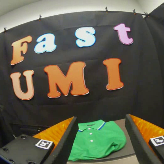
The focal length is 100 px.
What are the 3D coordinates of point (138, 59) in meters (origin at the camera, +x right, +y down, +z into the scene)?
(0.574, -0.259, 0.884)

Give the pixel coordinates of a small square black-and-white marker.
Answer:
(44, 144)

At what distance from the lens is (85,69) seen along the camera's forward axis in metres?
0.899

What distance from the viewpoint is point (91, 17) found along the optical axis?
0.923 m

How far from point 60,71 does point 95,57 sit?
0.355 meters

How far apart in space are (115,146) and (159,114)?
94.8cm

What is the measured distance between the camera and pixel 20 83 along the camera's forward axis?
36.67 inches

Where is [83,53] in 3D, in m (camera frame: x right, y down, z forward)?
(0.012, -0.297, 0.903)

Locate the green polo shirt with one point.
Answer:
(96, 144)

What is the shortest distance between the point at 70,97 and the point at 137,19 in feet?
4.338

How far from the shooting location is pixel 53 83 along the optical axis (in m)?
0.909

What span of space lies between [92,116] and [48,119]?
0.439 m

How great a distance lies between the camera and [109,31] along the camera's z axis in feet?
2.944

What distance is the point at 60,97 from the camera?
90.4 cm

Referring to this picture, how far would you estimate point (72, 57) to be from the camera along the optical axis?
0.908m

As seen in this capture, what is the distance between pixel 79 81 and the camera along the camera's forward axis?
0.898m
